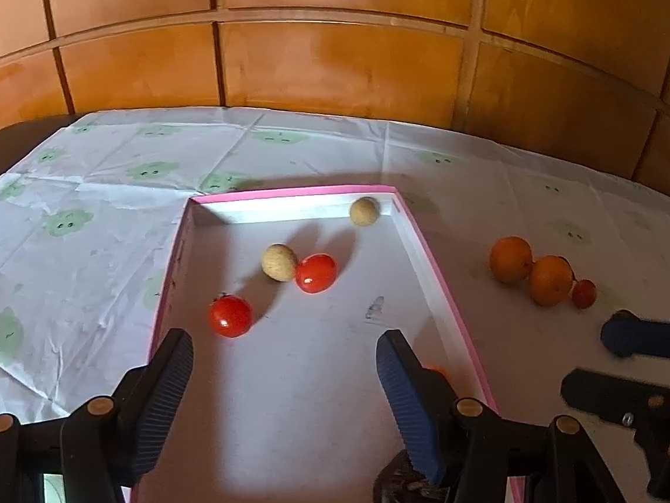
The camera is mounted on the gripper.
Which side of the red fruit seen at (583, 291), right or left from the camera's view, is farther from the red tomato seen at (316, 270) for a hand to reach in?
right
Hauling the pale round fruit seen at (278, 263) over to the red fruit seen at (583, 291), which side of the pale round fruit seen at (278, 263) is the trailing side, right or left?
left
